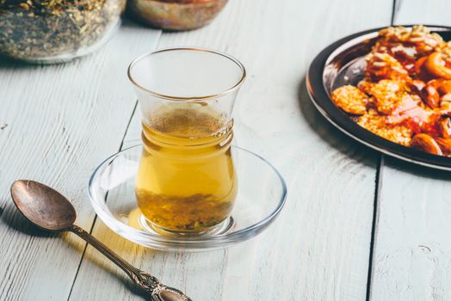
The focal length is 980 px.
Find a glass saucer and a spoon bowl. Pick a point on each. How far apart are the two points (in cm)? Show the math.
Glass saucer: at (228, 233), depth ≈ 50.4 cm
Spoon bowl: at (43, 205), depth ≈ 53.8 cm
Difference in the image plane ≈ 10.2 cm
Depth difference = 53.8 - 50.4 = 3.4 cm
Straight-line distance = sqrt(difference in the image plane^2 + depth difference^2) = sqrt(10.2^2 + 3.4^2) = 10.8 cm
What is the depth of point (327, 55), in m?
0.70
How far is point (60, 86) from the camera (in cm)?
69.3
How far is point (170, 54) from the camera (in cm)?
53.3
